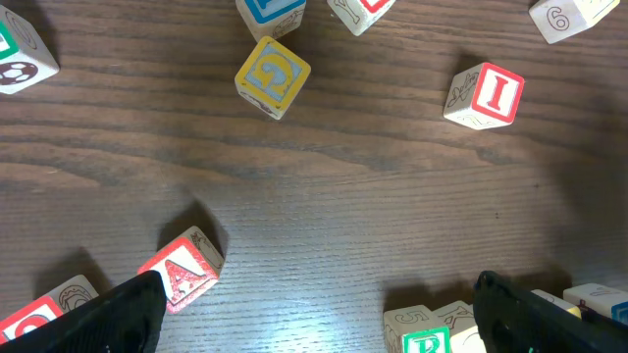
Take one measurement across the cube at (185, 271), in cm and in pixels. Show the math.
Real span ≈ 3.1 cm
Endpoints: (165, 245), (202, 293)
Apparent span = √((202 − 165)² + (293 − 245)²) = 61 px
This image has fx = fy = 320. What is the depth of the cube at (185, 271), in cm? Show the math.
Distance from the camera = focal length × real span ÷ apparent span = 320 × 3.1 ÷ 61 = 16.3 cm
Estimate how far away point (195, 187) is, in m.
0.19
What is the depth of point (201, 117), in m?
0.19
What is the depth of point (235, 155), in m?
0.19
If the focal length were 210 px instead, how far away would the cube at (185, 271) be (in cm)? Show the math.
Distance from the camera = focal length × real span ÷ apparent span = 210 × 3.1 ÷ 61 = 10.7 cm
